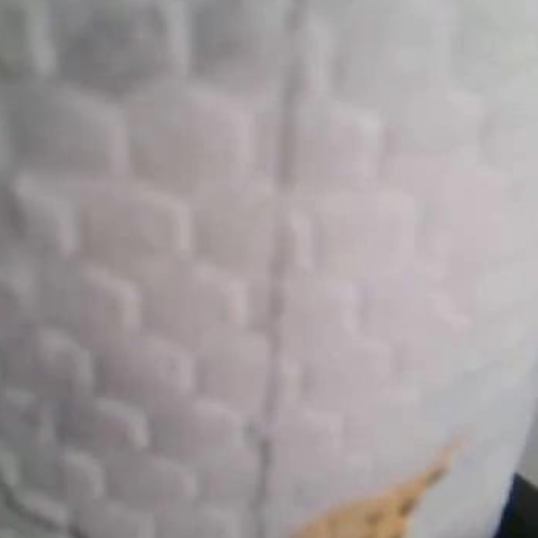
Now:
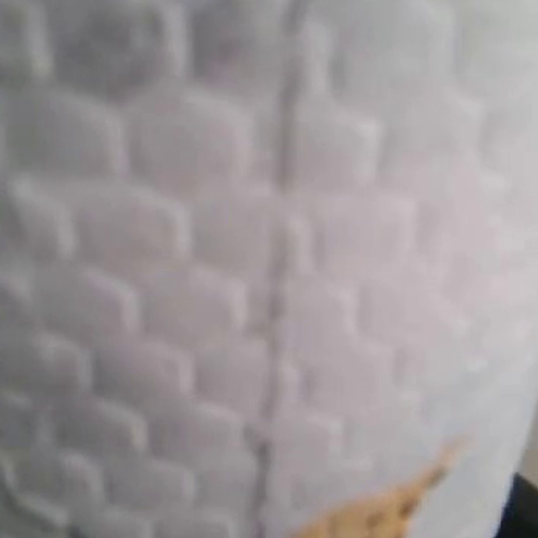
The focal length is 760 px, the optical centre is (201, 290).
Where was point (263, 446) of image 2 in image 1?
moved
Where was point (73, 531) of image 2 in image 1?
moved
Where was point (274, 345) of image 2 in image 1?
moved
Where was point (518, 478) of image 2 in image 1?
on the gripper
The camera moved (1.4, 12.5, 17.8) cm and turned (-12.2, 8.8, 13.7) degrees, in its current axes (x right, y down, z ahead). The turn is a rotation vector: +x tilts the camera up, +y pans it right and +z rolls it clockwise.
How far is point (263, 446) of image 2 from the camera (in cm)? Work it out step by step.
Same point in image 1: it moved, so can't triangulate
Estimated depth ≈ 5.3 cm
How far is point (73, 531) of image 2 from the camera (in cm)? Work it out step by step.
Same point in image 1: it moved, so can't triangulate
Estimated depth ≈ 6.0 cm
